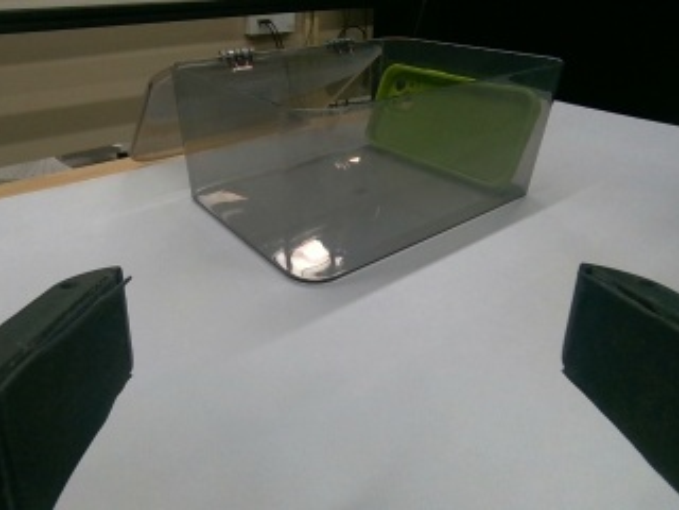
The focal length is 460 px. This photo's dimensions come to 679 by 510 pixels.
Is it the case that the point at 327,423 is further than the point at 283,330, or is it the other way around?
the point at 283,330

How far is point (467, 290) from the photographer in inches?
10.32

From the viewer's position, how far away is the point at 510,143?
0.322m

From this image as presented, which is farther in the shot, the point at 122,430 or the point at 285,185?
the point at 285,185

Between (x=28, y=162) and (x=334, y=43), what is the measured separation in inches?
46.51

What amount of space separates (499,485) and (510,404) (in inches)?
1.51

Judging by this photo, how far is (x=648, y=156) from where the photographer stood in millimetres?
455

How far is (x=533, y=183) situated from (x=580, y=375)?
32.9 cm

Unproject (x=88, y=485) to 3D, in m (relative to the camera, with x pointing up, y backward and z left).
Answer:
(-0.081, -0.153, 0.088)

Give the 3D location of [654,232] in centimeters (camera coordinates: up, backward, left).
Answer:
(1.5, -32.7, -21.0)

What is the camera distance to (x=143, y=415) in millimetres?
179

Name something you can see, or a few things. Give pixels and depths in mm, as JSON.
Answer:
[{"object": "box", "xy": [457, 122], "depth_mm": 274}]

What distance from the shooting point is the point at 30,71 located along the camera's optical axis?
3.635ft

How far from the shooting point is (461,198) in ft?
1.023

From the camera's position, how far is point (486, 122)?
0.962 feet

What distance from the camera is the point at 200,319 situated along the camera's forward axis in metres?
0.231

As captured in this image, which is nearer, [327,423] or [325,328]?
[327,423]

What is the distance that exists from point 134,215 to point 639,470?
316 millimetres
